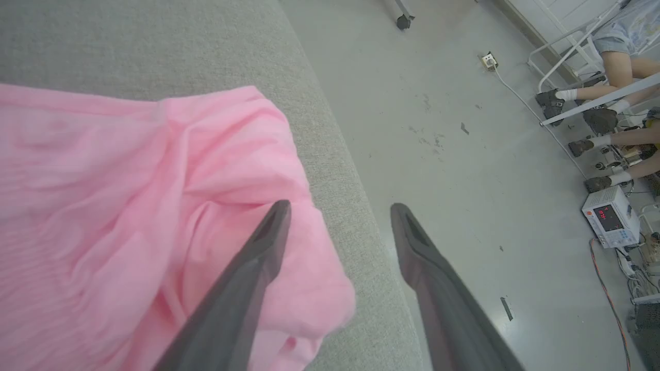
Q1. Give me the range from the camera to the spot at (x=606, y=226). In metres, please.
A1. 1.15m

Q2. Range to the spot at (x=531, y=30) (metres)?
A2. 1.97m

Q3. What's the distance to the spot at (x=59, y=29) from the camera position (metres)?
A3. 0.14m

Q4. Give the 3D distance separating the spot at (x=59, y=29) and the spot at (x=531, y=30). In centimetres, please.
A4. 281cm

